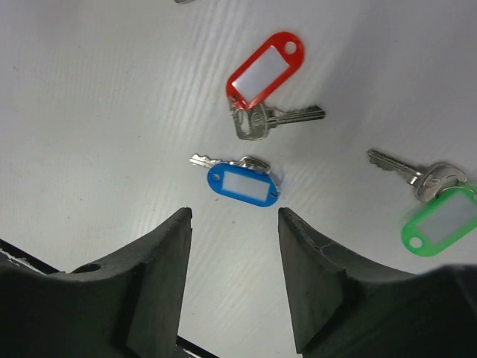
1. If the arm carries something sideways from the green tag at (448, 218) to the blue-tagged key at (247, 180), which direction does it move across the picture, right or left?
left
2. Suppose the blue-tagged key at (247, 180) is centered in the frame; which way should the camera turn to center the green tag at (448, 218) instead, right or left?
right
